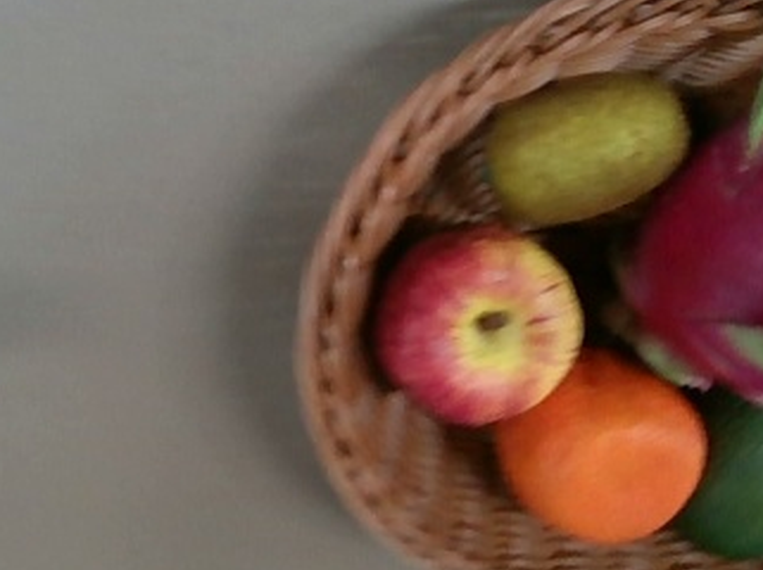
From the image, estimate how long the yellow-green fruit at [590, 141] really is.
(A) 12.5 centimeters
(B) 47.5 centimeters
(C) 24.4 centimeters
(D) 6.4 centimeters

(D) 6.4 centimeters

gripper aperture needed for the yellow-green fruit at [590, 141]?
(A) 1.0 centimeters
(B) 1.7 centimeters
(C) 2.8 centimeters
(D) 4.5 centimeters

(D) 4.5 centimeters

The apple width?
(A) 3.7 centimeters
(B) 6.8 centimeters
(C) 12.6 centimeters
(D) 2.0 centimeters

(B) 6.8 centimeters

